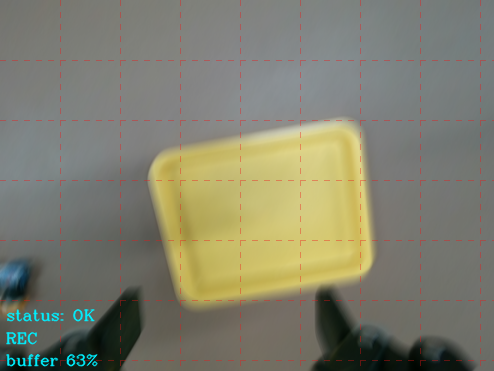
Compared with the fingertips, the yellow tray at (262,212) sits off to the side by 0.04 meters right.
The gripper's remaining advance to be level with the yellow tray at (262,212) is 0.34 meters.
